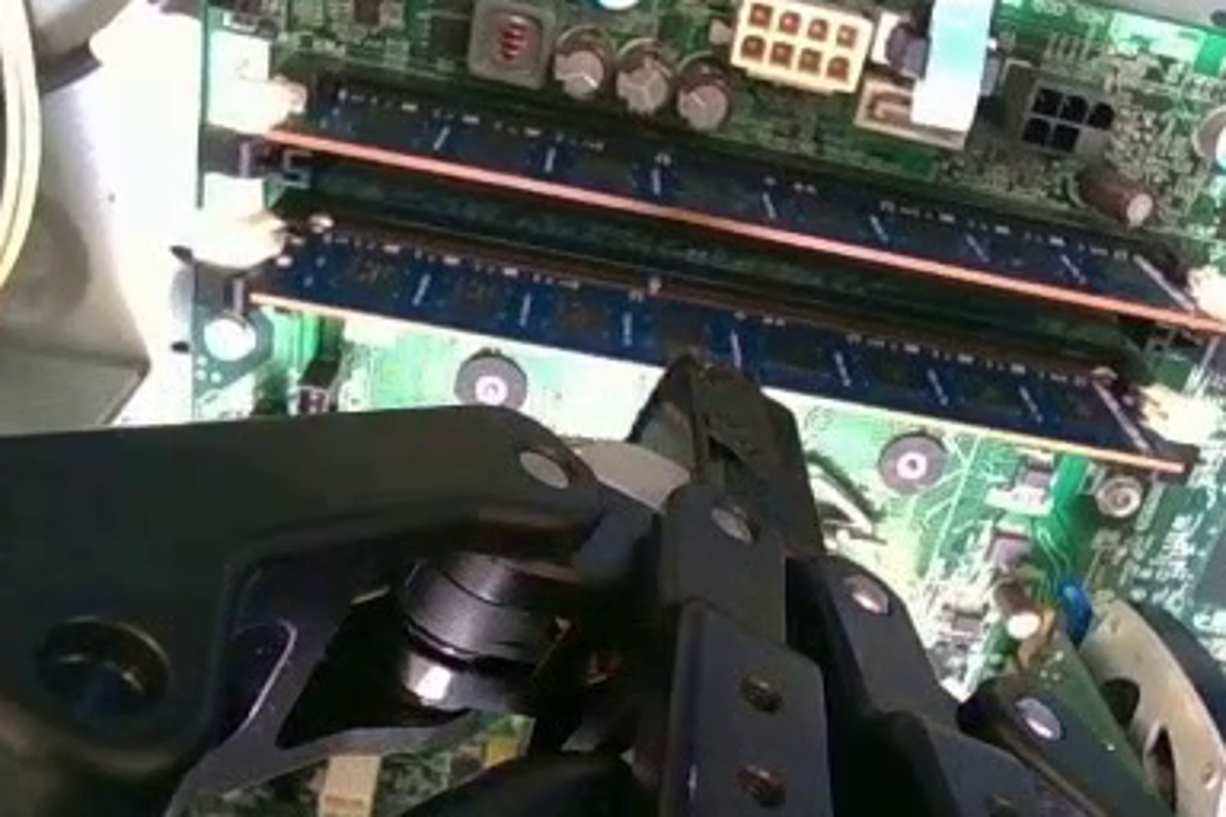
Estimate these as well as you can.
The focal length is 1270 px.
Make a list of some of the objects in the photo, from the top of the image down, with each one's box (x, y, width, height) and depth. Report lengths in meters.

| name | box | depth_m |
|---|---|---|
| blue RAM stick | [271, 83, 949, 249] | 0.177 |
| blue RAM stick | [249, 233, 935, 239] | 0.181 |

